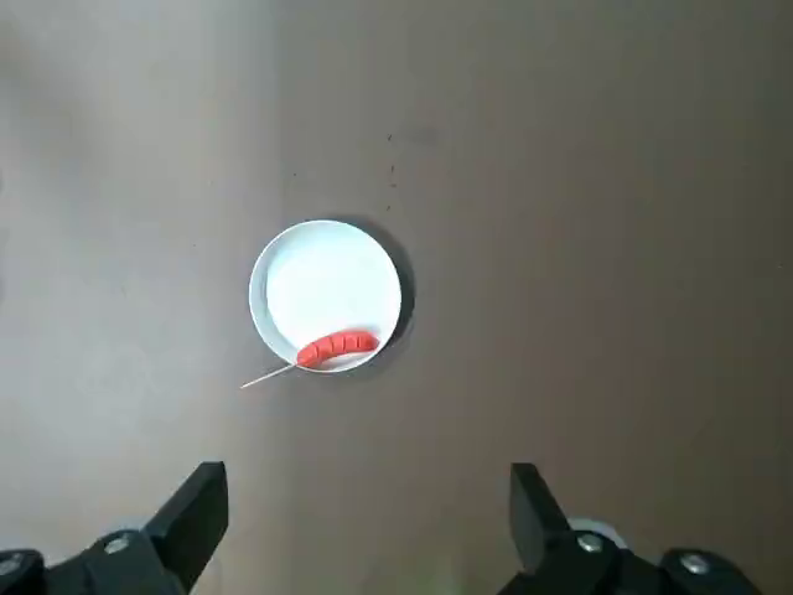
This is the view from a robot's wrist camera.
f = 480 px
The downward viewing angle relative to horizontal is 83°.
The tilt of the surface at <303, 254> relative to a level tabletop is 5°.
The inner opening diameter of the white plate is 174 mm.
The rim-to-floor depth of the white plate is 13 mm.
